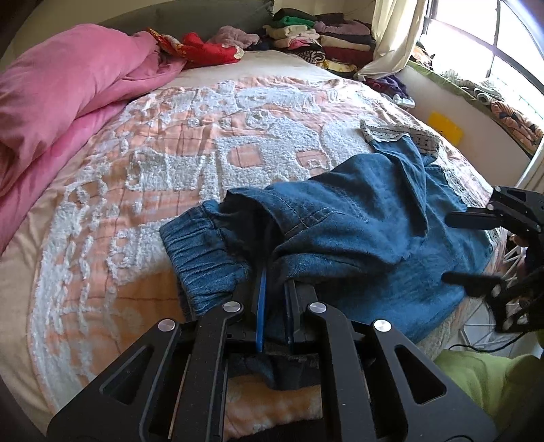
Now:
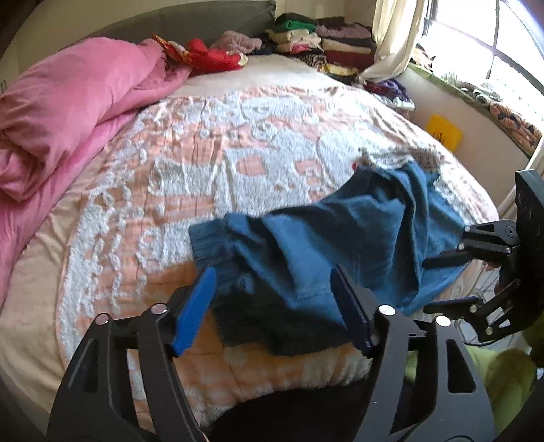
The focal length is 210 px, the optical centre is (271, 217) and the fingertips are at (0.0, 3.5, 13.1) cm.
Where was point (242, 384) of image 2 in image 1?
[235, 420]
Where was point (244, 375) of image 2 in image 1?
[238, 411]
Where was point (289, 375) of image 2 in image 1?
[293, 409]
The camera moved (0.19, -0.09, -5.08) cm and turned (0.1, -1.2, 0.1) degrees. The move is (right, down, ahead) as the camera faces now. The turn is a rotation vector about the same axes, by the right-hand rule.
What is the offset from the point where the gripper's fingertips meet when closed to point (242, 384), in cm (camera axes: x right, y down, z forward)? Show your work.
Match in image 1: (235, 420)
Lens distortion: too large to triangulate
Depth by eye ≈ 15.6 cm
Right of the camera ≈ -2.8 cm
Down from the camera ≈ 16.4 cm
From the fingertips = (right, down, depth) - fingertips = (-2.8, 16.4, 15.6) - (0.0, 3.5, 13.1) = (-2.8, 12.9, 2.5) cm
If I closed now, would that point be between the fingertips? no
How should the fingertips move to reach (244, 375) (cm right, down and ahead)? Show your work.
Match in image 1: (238, 411)
Lens distortion: too large to triangulate
Depth by eye ≈ 16.1 cm
Right of the camera ≈ -2.6 cm
Down from the camera ≈ 15.5 cm
From the fingertips = (right, down, depth) - fingertips = (-2.6, 15.5, 16.1) - (0.0, 3.5, 13.1) = (-2.6, 12.0, 3.0) cm
If I closed now, would that point be between the fingertips? no
